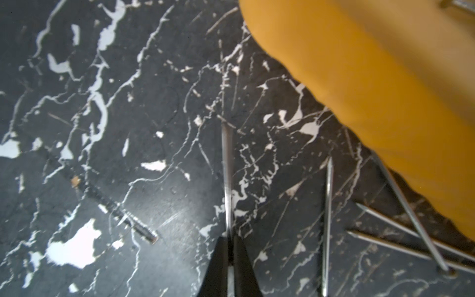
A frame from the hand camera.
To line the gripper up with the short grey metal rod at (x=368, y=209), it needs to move 75 mm to the right.
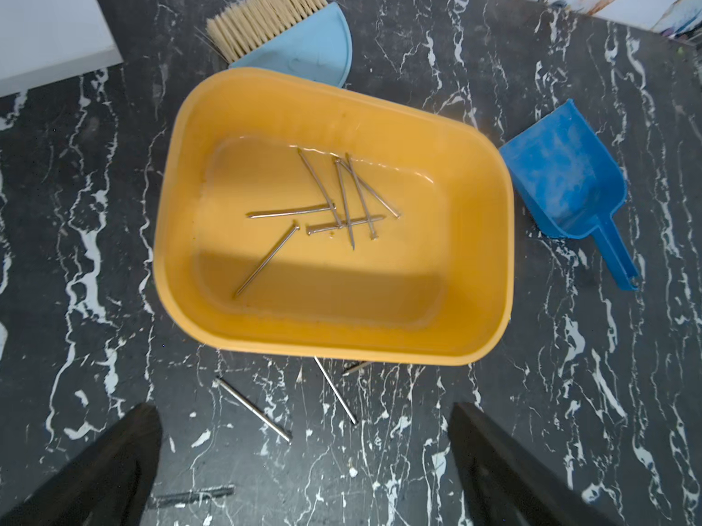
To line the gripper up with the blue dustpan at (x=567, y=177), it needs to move 278 mm to the right.
